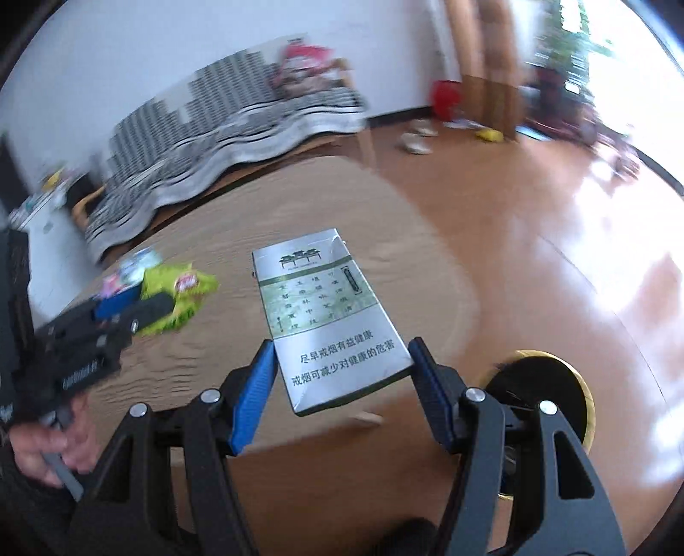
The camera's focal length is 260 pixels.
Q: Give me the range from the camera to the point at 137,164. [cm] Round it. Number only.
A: 118
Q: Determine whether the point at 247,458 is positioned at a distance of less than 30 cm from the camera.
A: No
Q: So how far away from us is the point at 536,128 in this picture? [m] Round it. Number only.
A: 1.40
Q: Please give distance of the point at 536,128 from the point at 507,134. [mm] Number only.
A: 474
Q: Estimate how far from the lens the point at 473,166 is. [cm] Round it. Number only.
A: 119
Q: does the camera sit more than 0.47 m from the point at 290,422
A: No
